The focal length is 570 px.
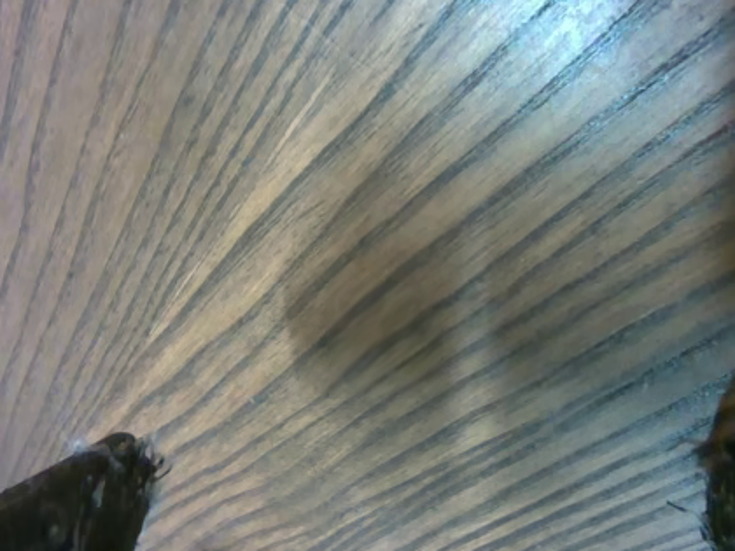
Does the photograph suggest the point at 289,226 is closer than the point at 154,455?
Yes

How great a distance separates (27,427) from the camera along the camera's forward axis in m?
0.220

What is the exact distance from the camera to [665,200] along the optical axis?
0.081 m

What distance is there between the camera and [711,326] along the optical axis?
85 millimetres

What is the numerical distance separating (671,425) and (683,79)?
0.060 meters

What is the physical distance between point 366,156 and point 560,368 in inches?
2.08

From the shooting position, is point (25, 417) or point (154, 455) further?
point (25, 417)

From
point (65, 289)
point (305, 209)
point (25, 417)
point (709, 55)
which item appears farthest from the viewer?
point (25, 417)

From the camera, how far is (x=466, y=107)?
9.0 cm

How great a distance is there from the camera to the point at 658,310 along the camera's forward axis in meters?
0.089

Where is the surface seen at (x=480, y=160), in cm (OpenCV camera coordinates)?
(1.9, -1.9, 9.3)

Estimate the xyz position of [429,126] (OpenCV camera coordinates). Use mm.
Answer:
(11, -25, 95)

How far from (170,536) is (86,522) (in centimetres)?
13.7

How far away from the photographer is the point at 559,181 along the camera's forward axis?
88 mm

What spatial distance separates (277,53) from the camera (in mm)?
103

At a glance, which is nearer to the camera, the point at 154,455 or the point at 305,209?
the point at 305,209

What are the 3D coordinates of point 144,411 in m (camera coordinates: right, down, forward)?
(-0.065, 0.040, 0.177)

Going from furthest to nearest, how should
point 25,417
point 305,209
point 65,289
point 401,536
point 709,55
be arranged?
point 25,417
point 65,289
point 401,536
point 305,209
point 709,55

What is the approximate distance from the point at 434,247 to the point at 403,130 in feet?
0.072

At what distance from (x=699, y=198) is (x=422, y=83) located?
0.154 feet

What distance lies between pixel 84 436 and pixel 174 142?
0.124m

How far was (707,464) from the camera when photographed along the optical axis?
9.6 centimetres

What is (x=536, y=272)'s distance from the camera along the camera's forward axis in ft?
0.316
